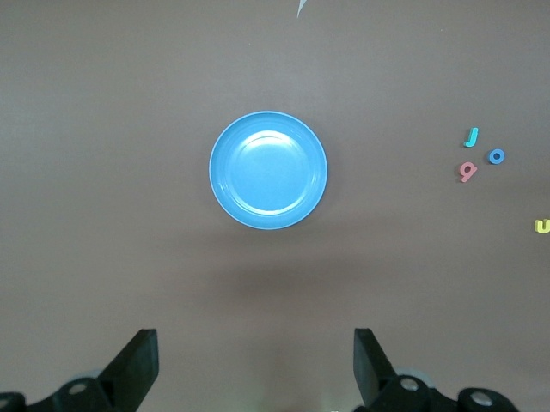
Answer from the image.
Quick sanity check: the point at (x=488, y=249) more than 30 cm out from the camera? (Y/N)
Y
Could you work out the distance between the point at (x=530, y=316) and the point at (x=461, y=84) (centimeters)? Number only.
44.2
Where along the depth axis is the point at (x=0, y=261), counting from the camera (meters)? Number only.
0.624
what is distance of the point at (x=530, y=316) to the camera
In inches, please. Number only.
24.1
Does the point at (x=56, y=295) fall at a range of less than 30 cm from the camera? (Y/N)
N
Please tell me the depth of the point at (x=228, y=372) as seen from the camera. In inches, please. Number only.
25.6
